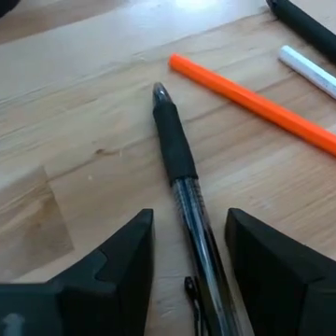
### Which direction, left or right, aligns the end effector with the orange pencil at (309, 136)? Use a full sentence.
The side of the gripper that the orange pencil at (309, 136) is on is the right.

### With a tolerance of 2 in, is the gripper pointed at the black pen at (178, 167)?
yes

### For the gripper to line up with the orange pencil at (309, 136), what vertical move in the gripper's frame is needed? Use a full sentence.
The end-effector-frame vertical offset from the gripper line to the orange pencil at (309, 136) comes out to 1.1 in up.

### The black pen at (178, 167): how far in front of the fingers, along the direction the hand points? Use a full sentence.
Along the tool axis, the black pen at (178, 167) sits beyond the tool tip by 0.3 in.

